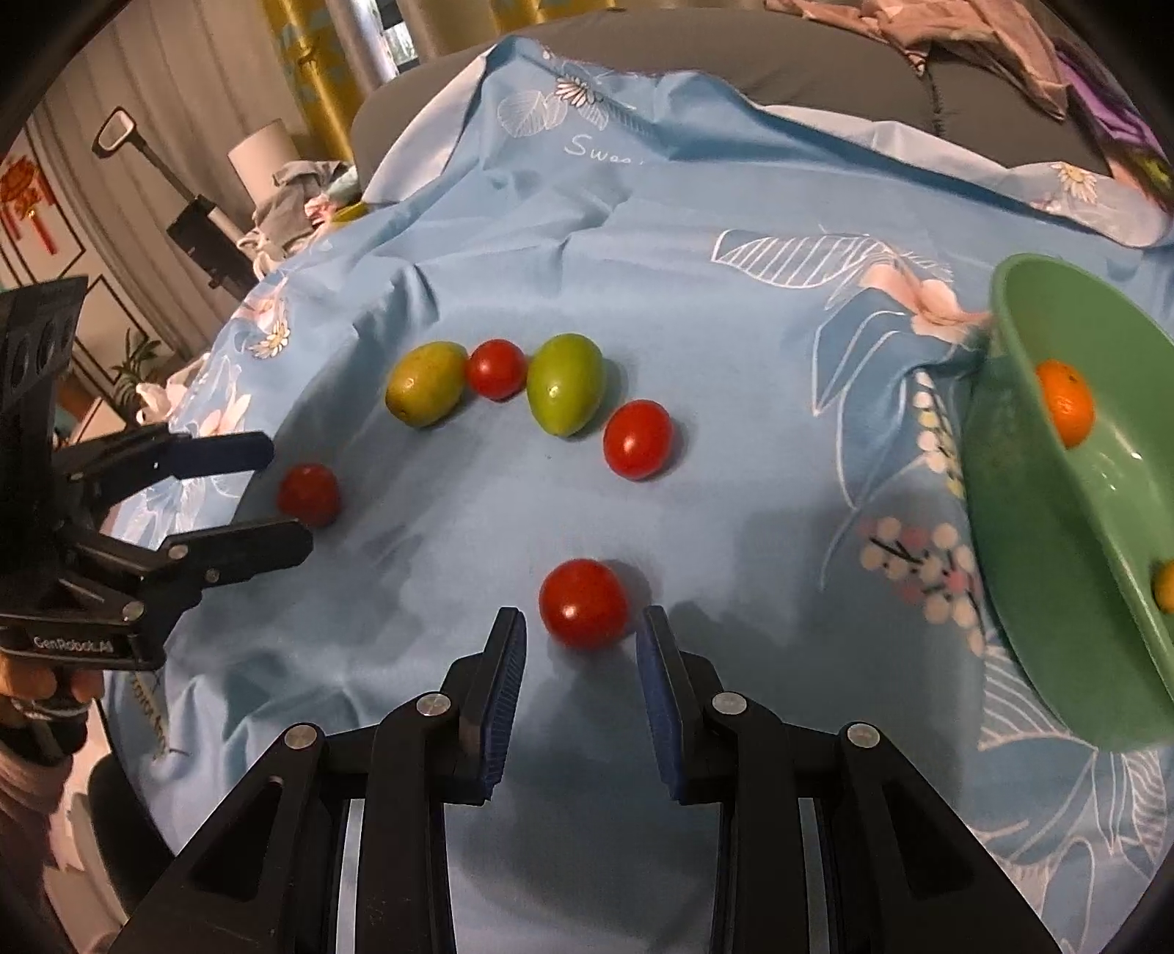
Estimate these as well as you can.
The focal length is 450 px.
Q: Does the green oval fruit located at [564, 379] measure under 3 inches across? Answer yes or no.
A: yes
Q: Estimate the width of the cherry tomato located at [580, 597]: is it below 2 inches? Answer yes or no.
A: yes
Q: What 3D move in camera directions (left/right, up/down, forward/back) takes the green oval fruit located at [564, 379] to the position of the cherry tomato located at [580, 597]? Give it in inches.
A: right 0.3, down 2.9, back 1.7
